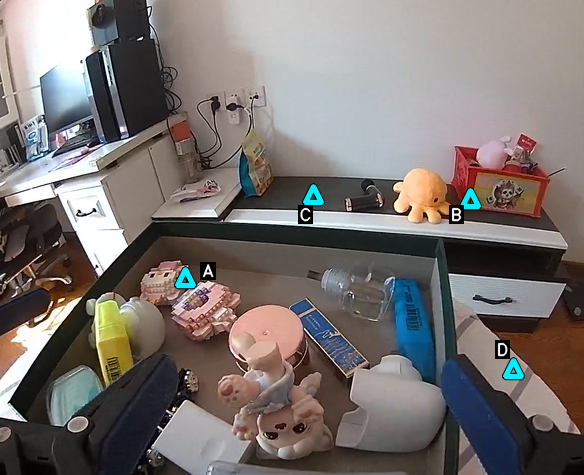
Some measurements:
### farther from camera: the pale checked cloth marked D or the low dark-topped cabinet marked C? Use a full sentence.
Between the low dark-topped cabinet marked C and the pale checked cloth marked D, the one that lies farther from the camera is the low dark-topped cabinet.

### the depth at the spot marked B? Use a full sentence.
Along the camera's viewing axis, the spot marked B is 94.9 centimetres out.

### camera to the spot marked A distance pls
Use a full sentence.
Measured from the camera, the spot marked A is 31.0 centimetres away.

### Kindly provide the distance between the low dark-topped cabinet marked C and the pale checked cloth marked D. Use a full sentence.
A straight line from the low dark-topped cabinet marked C to the pale checked cloth marked D would be 100.4 centimetres long.

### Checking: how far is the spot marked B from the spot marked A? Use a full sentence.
A string stretched from the spot marked B to the spot marked A would measure 97.4 centimetres.

